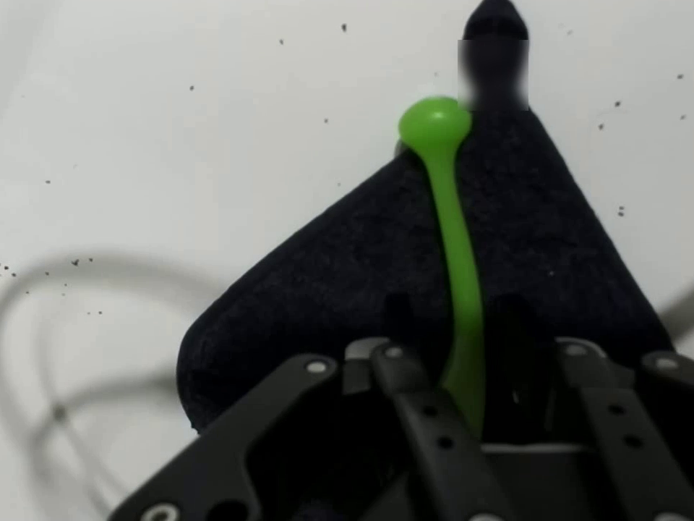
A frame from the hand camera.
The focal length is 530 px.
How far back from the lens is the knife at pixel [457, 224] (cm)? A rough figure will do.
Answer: Looks like 16 centimetres.
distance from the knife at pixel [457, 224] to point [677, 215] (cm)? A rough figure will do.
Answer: Looks like 7 centimetres.
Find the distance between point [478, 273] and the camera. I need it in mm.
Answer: I'd estimate 171 millimetres.
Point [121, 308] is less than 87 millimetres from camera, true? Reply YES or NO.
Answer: NO
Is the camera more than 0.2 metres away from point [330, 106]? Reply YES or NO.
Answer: NO
